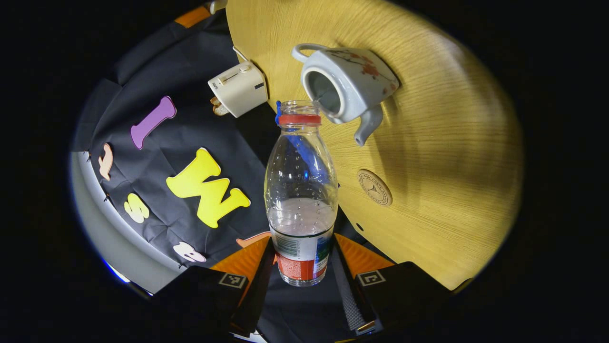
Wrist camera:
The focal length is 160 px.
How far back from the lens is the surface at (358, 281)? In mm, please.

Around 61 millimetres.

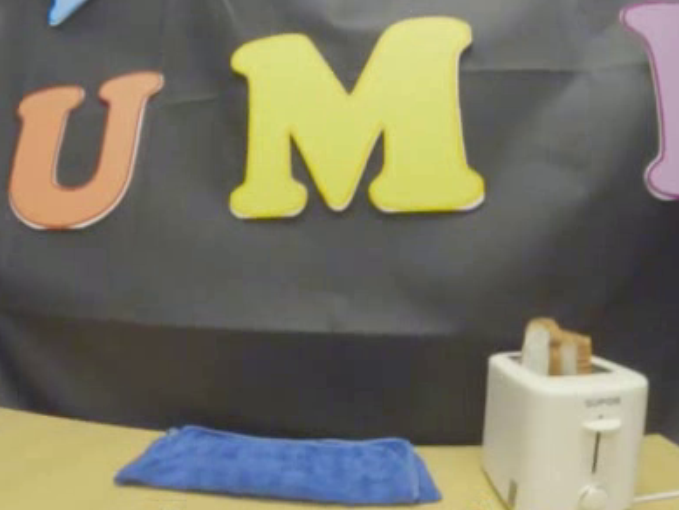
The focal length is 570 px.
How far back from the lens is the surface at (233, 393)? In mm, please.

Around 773 millimetres.

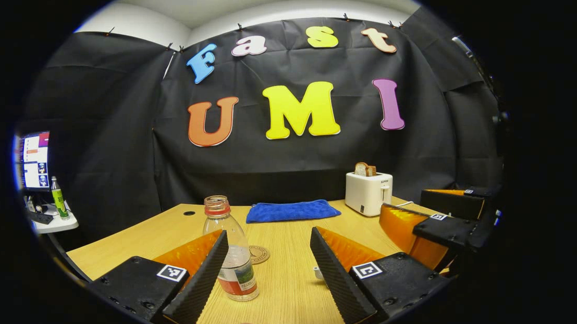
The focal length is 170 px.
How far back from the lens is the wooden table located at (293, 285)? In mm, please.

Around 213 millimetres.

